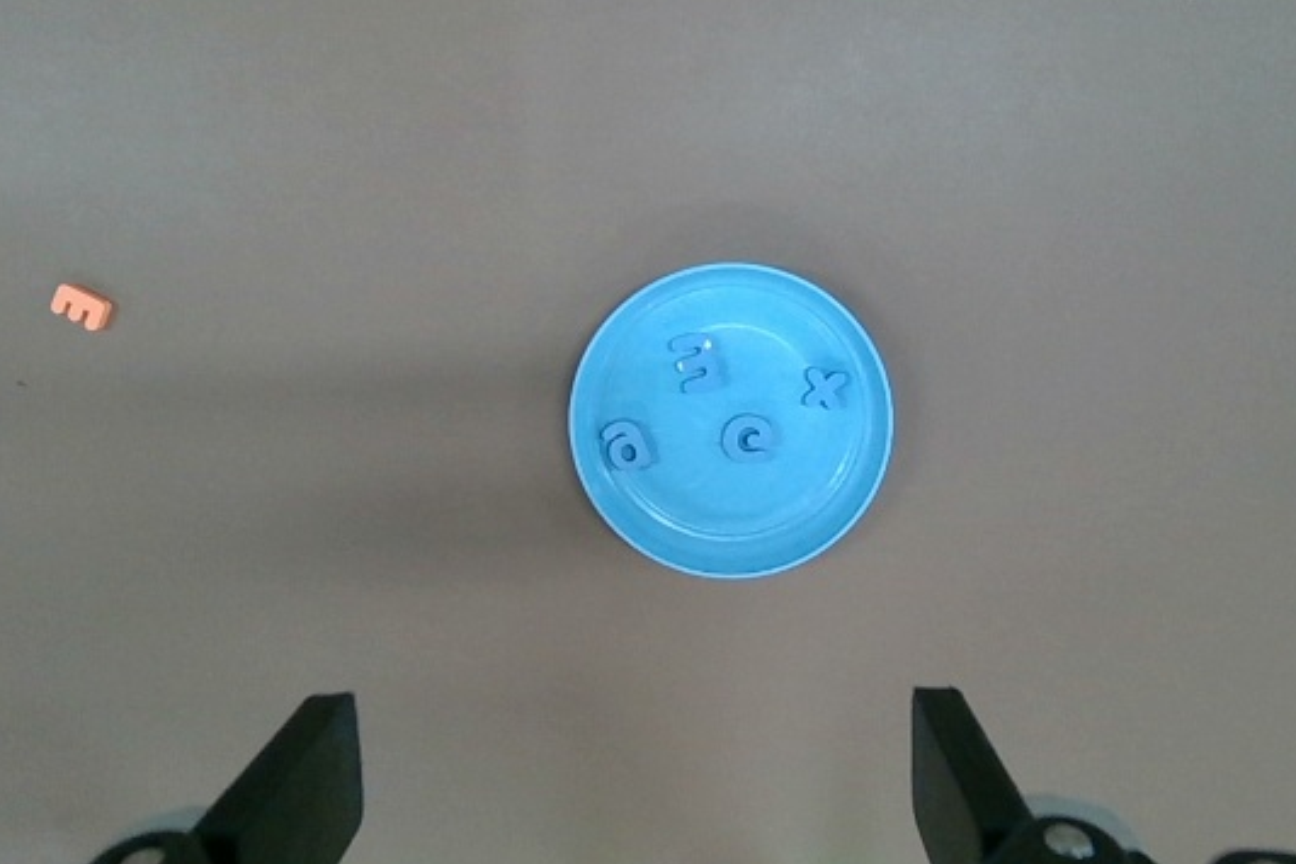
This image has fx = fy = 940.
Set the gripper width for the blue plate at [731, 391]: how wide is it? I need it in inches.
7.8 in
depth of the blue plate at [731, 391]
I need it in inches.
23.3 in
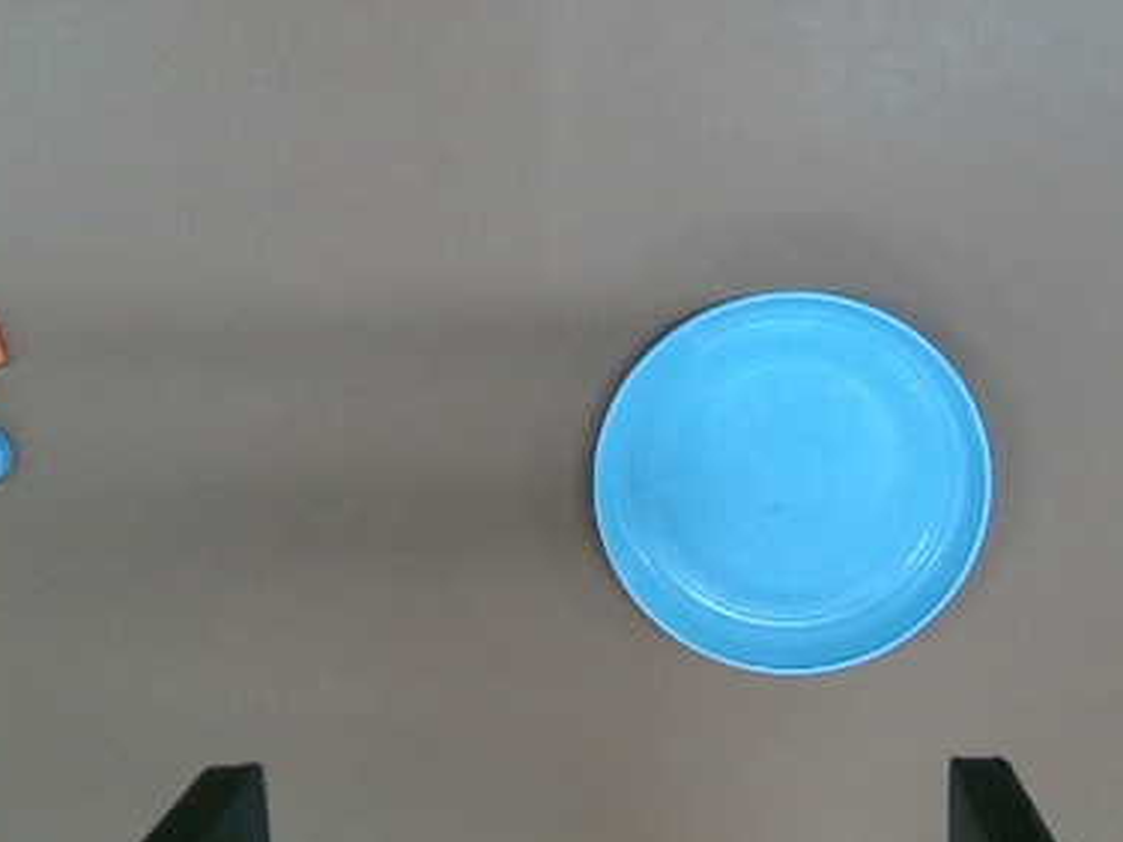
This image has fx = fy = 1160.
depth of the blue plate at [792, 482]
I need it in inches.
23.4 in
